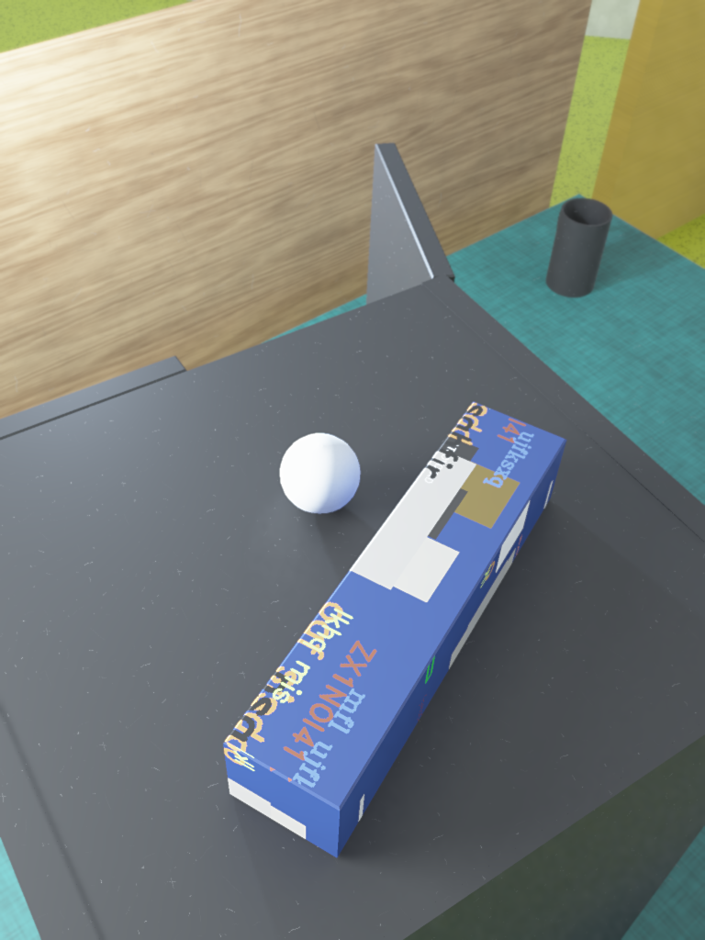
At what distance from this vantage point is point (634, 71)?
2.288 metres

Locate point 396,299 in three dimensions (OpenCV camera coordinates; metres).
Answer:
(0.025, -0.096, 0.552)

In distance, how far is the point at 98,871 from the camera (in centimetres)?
33.3

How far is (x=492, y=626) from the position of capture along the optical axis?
1.331ft

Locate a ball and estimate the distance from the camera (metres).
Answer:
[319, 473], 0.418 metres

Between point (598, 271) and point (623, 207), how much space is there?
1357 millimetres

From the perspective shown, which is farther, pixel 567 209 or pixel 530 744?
pixel 567 209

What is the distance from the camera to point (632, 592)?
1.378 feet

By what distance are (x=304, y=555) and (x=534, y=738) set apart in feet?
0.406

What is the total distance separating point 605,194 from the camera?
8.279 feet

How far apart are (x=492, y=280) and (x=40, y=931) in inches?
46.08

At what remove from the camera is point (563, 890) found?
0.429 metres

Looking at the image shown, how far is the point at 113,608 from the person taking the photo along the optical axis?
1.330 feet

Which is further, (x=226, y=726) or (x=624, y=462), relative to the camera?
(x=624, y=462)

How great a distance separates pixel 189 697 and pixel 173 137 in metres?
0.828

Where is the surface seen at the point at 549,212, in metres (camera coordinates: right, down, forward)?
(0.300, -0.392, 1.493)

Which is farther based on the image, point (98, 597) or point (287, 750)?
point (98, 597)

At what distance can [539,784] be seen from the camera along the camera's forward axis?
0.360 m
